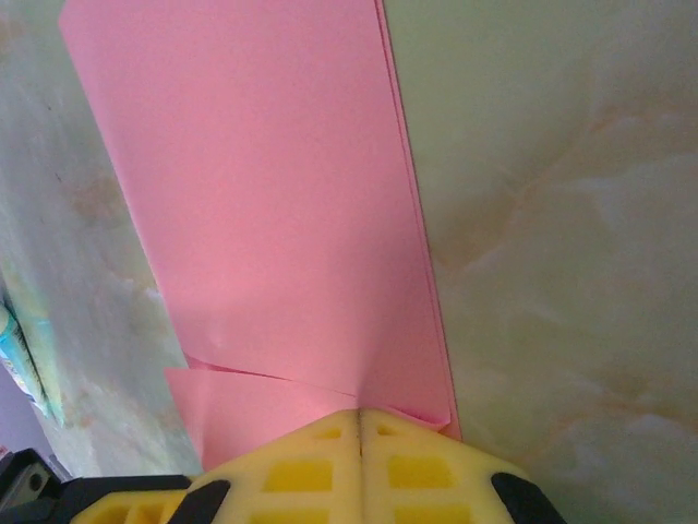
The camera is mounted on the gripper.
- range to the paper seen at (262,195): 8.9 centimetres
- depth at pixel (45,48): 13.8 centimetres
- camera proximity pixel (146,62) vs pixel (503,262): pixel (503,262)
